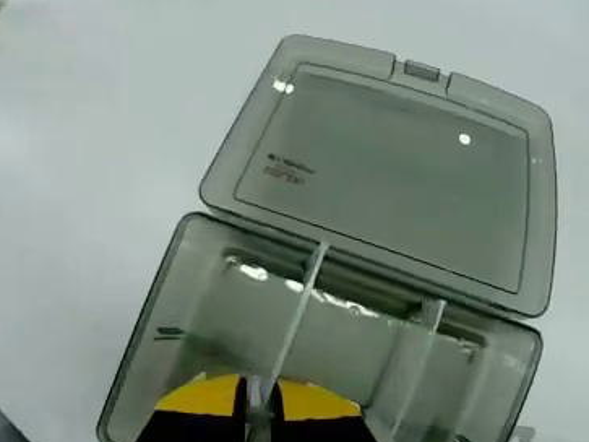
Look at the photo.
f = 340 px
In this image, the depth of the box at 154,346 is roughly 14 cm.
